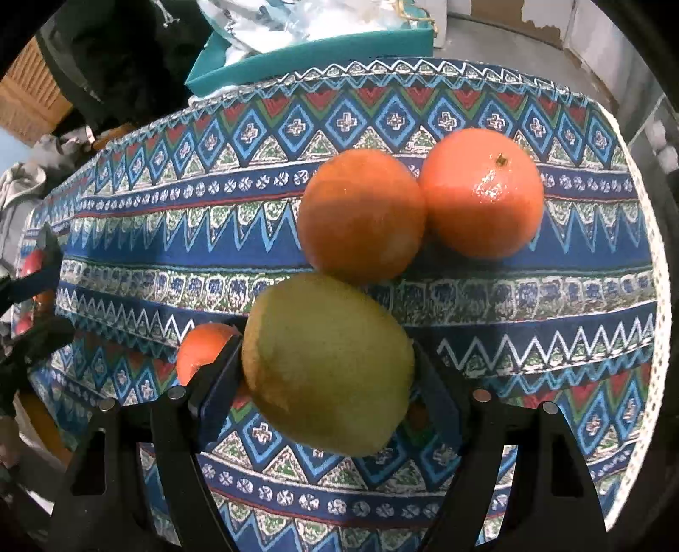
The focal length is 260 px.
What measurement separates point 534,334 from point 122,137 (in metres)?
0.442

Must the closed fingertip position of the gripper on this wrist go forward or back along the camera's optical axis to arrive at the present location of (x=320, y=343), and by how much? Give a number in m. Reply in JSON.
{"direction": "back", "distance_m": 0.046}

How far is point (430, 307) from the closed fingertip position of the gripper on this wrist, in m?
0.057

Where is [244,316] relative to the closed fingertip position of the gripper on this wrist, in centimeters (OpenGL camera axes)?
(-5.3, 1.1, -2.7)

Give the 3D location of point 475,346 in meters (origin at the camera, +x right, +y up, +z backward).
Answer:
(0.079, -0.039, -0.121)

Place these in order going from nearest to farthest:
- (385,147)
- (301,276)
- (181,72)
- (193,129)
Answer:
1. (301,276)
2. (385,147)
3. (193,129)
4. (181,72)

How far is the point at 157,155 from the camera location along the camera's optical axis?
0.645 feet

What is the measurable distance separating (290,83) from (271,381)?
20.5cm

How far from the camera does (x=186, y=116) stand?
7.46 inches

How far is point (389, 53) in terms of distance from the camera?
0.776ft

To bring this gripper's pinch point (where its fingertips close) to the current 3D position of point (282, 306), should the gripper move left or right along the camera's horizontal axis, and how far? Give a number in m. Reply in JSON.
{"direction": "left", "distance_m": 0.017}

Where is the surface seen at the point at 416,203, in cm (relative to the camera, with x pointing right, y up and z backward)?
(3.6, 2.9, -10.0)

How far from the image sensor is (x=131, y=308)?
17.6 cm

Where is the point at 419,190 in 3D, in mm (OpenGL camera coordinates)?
(39, 37, -104)

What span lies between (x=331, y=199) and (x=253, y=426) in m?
0.135

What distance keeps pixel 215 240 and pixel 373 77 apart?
6.58 inches

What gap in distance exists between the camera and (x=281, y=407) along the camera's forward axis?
0.083 metres

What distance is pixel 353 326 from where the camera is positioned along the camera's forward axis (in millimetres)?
86

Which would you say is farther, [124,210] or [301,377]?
[124,210]

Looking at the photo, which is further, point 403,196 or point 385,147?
point 385,147

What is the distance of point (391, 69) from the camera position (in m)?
0.149

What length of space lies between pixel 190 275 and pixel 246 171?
0.282 ft

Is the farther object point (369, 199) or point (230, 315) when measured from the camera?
point (230, 315)

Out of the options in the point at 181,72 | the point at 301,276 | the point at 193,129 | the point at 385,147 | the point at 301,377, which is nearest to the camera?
the point at 301,377

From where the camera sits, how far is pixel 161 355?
0.162 meters

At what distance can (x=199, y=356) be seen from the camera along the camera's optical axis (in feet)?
0.370
